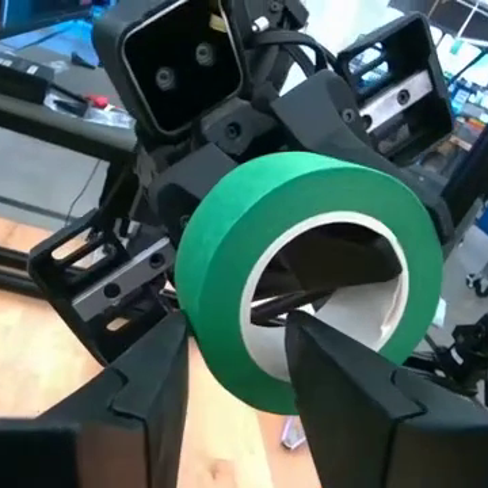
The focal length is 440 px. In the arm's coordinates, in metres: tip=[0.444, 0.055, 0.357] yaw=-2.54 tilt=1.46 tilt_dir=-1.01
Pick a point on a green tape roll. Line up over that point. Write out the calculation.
Green tape roll: pixel (308, 271)
Spot straight below the gripper: (235, 324)
Error right in the picture ≈ 0.018 m
Error up in the picture ≈ 0.013 m
Picture right, in the arm's axes = (cos(yaw), sin(yaw)) = (cos(-2.54), sin(-2.54)) = (-0.824, -0.566)
Picture up, in the arm's axes = (-sin(yaw), cos(yaw)) = (0.566, -0.824)
Move = error right · picture right + error up · picture up = 0.018 · (-0.824, -0.566) + 0.013 · (0.566, -0.824) = (-0.007, -0.021) m
Target = tip + move = (0.444, 0.055) + (-0.007, -0.021) = (0.437, 0.034) m
Length of the move = √((-0.007)² + (-0.021)²) = 0.022 m
Lined up already (within 0.02 m)? 0.022 ≥ 0.02, so no
